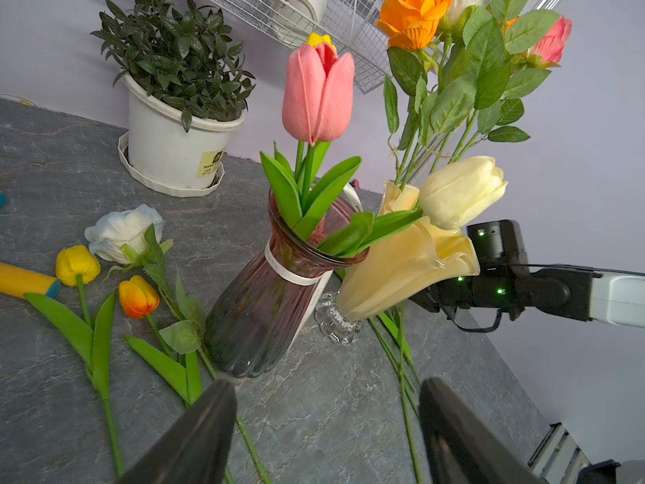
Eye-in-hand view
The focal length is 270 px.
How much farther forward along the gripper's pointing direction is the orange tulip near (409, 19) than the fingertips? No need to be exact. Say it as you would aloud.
twenty-seven centimetres

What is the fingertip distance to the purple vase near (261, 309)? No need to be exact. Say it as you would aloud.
eighteen centimetres

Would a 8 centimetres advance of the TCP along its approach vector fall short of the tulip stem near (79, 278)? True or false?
true

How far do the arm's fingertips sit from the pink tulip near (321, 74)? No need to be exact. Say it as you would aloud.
thirteen centimetres

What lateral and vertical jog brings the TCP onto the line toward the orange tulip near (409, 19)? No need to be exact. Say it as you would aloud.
nine centimetres right / fifteen centimetres up

